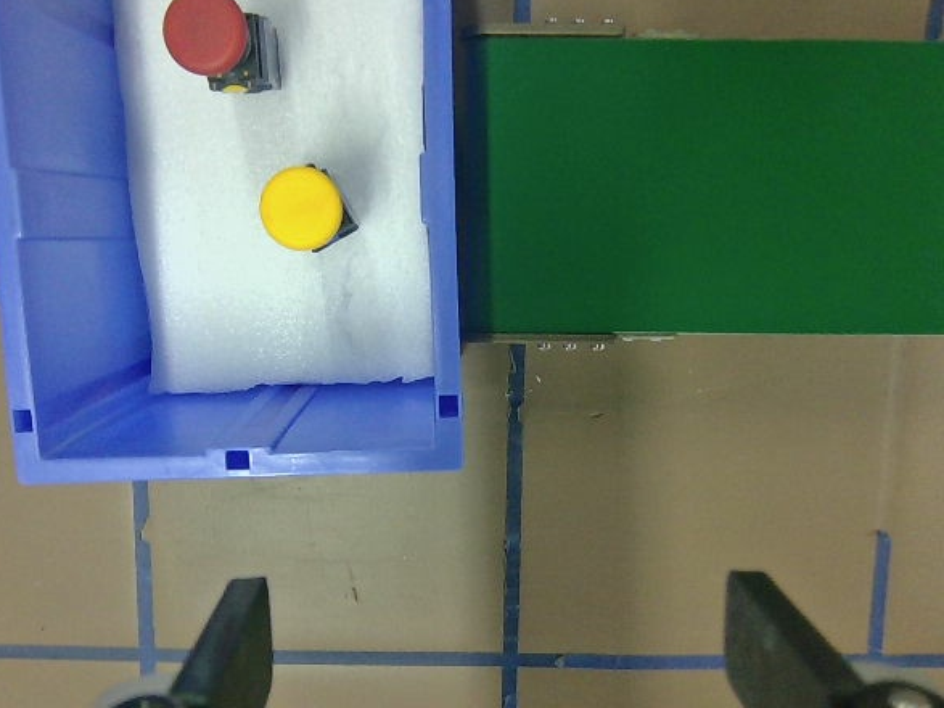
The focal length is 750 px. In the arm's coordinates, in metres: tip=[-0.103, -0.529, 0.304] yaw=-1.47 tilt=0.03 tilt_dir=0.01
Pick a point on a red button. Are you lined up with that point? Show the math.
Red button: pixel (206, 23)
Going straight down, the gripper lands at: (464, 420)
Gap right in the picture ≈ -0.111 m
Gap up in the picture ≈ 0.180 m
Picture right, in the arm's axes = (cos(yaw), sin(yaw)) = (cos(-1.47), sin(-1.47)) = (0.101, -0.995)
Picture up, in the arm's axes = (-sin(yaw), cos(yaw)) = (0.995, 0.101)
Move = gap right × picture right + gap up × picture up = -0.111 × (0.101, -0.995) + 0.180 × (0.995, 0.101) = (0.168, 0.129) m
New position = tip + move = (-0.103, -0.529) + (0.168, 0.129) = (0.065, -0.400) m
Length of the move = √(0.168² + 0.129²) = 0.212 m
Lined up (within 0.02 m)? 0.212 ≥ 0.02, so no
